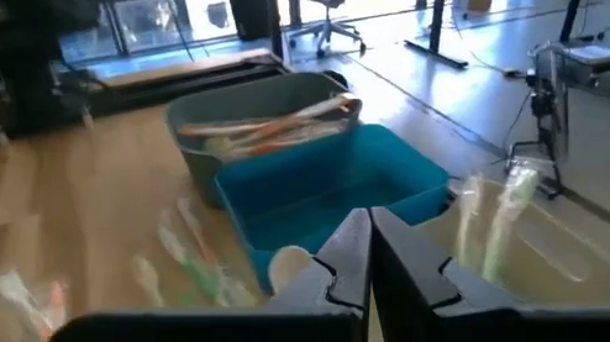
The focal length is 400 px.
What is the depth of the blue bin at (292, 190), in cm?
39.0
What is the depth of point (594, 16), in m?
3.356
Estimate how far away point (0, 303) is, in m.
0.323
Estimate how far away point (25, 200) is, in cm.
43.8
